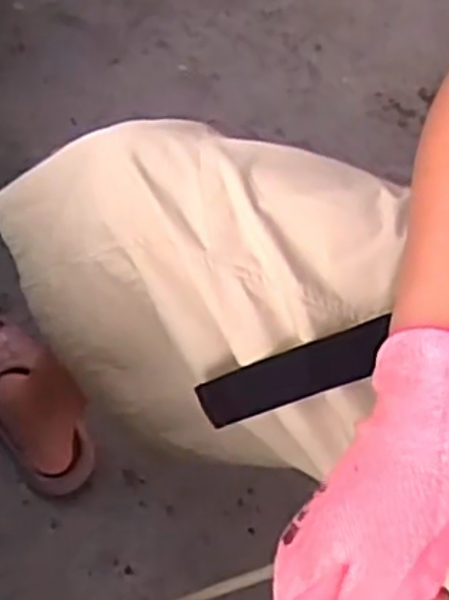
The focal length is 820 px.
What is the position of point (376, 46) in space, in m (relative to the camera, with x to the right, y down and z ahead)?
(0.225, -0.377, 1.236)

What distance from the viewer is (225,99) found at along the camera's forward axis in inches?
46.94

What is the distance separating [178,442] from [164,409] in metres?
0.04

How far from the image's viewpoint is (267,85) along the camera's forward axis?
3.937ft

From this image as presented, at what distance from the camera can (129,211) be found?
0.59m

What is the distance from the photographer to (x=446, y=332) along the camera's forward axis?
32.8cm

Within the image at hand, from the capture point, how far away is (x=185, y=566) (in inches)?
35.37

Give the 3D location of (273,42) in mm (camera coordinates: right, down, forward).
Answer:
(73, -394, 1258)

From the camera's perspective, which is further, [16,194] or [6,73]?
[6,73]

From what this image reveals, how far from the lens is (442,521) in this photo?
295 millimetres

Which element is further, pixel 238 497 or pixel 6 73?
pixel 6 73

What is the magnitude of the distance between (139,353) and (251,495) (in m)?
0.32

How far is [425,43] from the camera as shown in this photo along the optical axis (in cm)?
124.9

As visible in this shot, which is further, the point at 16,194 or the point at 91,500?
the point at 91,500

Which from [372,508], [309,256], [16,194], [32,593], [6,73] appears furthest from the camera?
[6,73]

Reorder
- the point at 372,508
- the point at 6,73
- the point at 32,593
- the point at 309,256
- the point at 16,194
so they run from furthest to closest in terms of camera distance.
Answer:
the point at 6,73 → the point at 32,593 → the point at 16,194 → the point at 309,256 → the point at 372,508

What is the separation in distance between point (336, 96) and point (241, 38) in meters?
0.19

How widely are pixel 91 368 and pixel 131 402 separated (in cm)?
4.8

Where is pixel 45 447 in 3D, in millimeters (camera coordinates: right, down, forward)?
(-196, 160, 886)

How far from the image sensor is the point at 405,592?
0.29 meters

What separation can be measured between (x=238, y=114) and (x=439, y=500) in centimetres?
95.6

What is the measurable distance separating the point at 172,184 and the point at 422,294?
263 millimetres

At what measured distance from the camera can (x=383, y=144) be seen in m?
1.18
